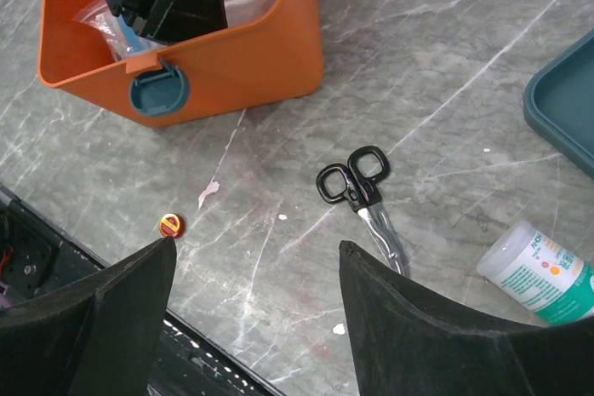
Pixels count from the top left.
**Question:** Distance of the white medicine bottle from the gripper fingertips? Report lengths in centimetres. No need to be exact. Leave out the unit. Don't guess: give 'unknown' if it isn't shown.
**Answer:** 19

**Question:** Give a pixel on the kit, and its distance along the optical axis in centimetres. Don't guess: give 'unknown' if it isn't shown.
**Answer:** (242,66), 28 centimeters

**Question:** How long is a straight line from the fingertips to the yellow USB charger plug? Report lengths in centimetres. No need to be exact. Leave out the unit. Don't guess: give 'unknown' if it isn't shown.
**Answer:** unknown

